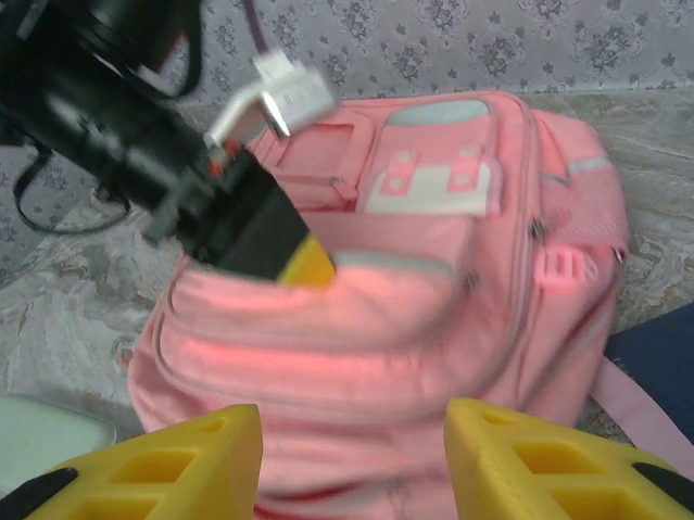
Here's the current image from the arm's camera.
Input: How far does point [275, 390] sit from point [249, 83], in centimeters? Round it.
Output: They're about 61 cm apart.
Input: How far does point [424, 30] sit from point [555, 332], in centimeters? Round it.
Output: They're about 42 cm apart.
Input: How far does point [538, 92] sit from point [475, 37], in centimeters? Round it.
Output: They're about 10 cm apart.
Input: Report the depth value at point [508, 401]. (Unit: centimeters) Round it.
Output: Roughly 24 cm from the viewpoint.
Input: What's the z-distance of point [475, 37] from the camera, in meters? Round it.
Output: I'd say 0.50 m.
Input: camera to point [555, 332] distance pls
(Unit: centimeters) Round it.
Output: Its depth is about 26 cm.
